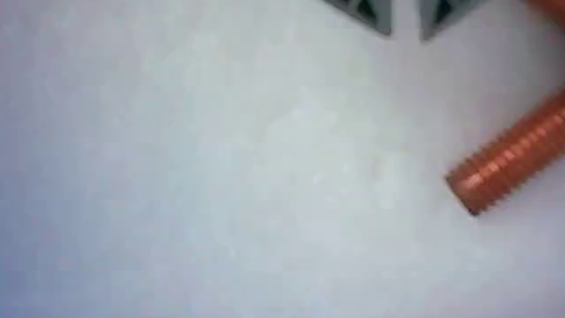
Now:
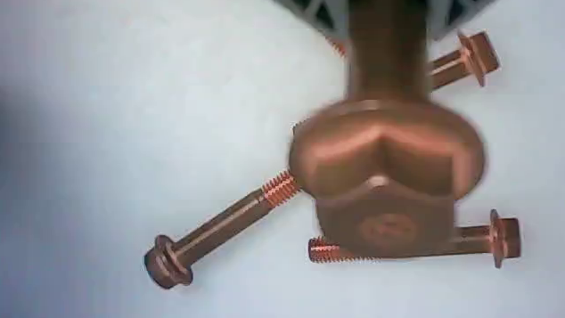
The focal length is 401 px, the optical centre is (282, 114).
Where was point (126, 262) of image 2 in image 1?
out of view
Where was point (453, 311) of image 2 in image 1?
out of view
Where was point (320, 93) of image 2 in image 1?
[209, 52]
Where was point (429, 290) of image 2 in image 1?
out of view
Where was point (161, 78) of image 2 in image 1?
out of view
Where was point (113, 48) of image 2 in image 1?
out of view
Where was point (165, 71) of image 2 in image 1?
out of view
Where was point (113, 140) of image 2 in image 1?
out of view
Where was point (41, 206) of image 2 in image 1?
out of view
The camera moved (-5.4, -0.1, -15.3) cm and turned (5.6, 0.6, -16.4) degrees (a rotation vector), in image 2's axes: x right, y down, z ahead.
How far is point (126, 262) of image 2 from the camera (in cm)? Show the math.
Match in image 1: out of view, so can't triangulate
Depth: about 29.9 cm
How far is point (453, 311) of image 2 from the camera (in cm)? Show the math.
Match in image 1: out of view, so can't triangulate
Depth: about 27.9 cm
